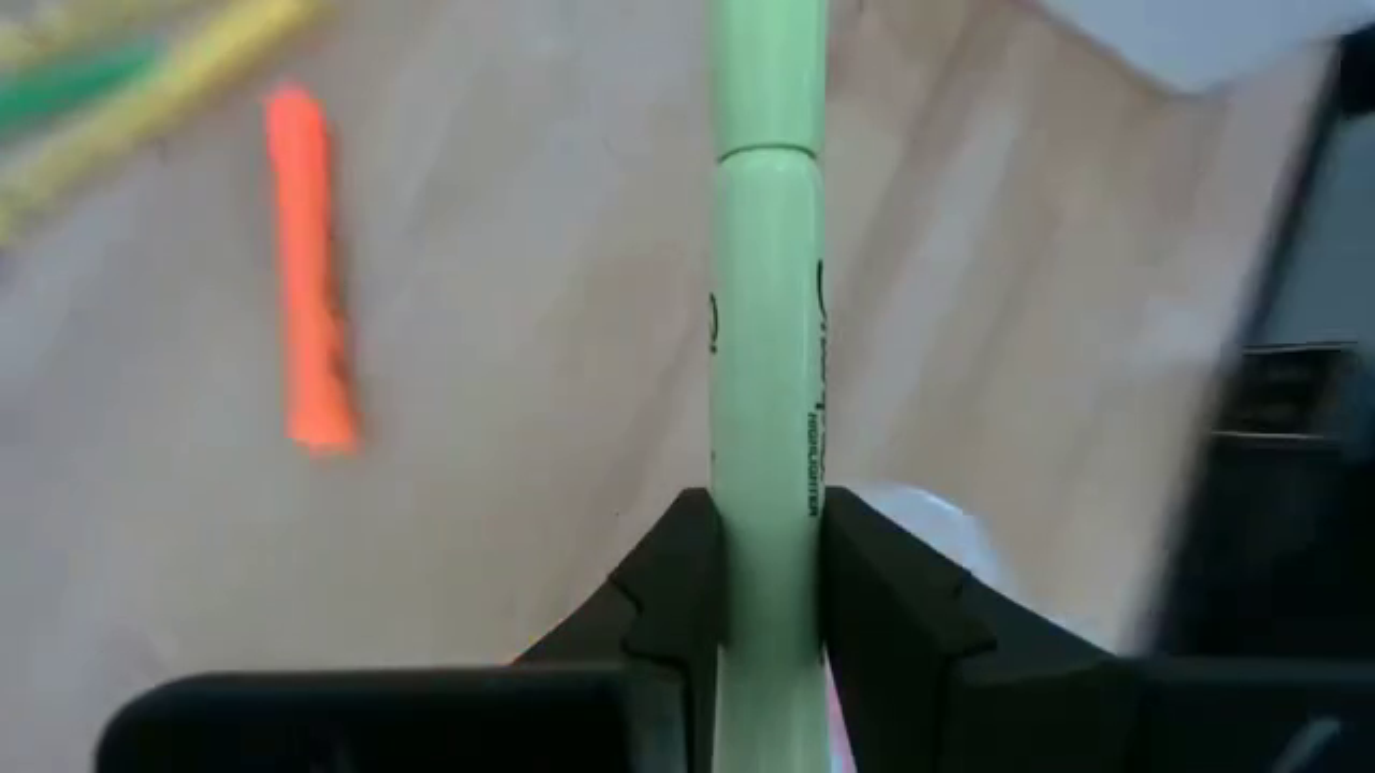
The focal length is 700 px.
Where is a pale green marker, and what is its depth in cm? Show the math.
Position in the image: (768, 280)
Opposite edges: (711, 386), (823, 386)
Span in the image = 823 - 711 = 112 px
Actual span ~ 1.6 cm
Depth = focal length * actual span / span in the image = 700 * 1.6 / 112 = 10.0 cm
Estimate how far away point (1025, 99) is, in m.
0.318
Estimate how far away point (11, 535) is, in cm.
21.5
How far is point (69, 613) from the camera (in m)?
0.217
